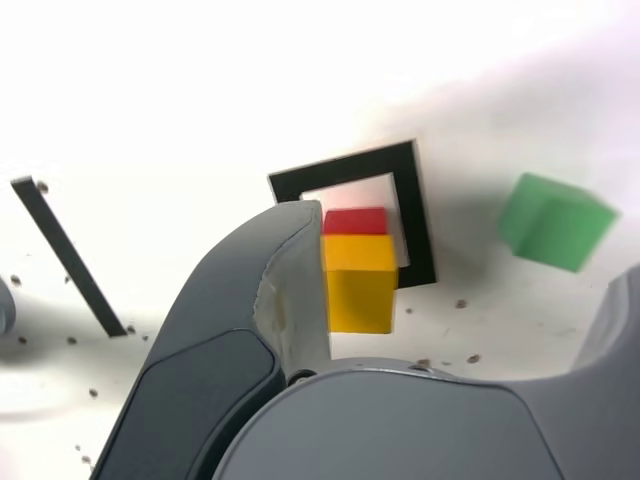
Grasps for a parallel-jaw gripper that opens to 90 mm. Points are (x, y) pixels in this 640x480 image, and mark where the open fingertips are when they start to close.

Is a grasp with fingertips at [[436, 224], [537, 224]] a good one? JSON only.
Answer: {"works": false, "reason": "finger_hits_object"}

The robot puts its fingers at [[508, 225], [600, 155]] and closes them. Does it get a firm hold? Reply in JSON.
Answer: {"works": false, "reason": "finger_hits_object"}

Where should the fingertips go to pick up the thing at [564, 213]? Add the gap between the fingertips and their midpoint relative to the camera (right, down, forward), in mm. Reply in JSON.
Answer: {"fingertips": [[476, 192], [602, 243]], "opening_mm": 89, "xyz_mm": [140, -14, 243]}

